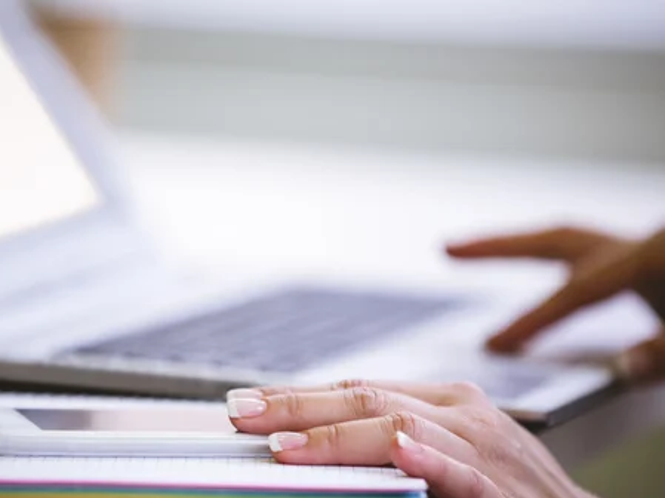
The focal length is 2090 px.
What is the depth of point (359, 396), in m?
0.772
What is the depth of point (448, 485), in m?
0.741
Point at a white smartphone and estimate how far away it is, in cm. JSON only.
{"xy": [108, 433], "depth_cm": 73.3}
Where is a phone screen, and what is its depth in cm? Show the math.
Pixel: (132, 420)
Edge pixels: (17, 411), (230, 423)
Span in the image = sqrt((230 - 17)^2 + (423 - 411)^2) = 213 px
Actual span ≈ 7.8 cm
Depth = focal length * actual span / span in the image = 2090 * 7.8 / 213 = 76.5 cm
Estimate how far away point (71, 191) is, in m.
1.118
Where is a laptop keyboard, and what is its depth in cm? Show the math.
Pixel: (279, 331)
Edge pixels: (74, 352), (462, 304)
Span in the image = sqrt((462 - 74)^2 + (352 - 304)^2) = 391 px
Actual span ≈ 18.7 cm
Depth = focal length * actual span / span in the image = 2090 * 18.7 / 391 = 100.0 cm
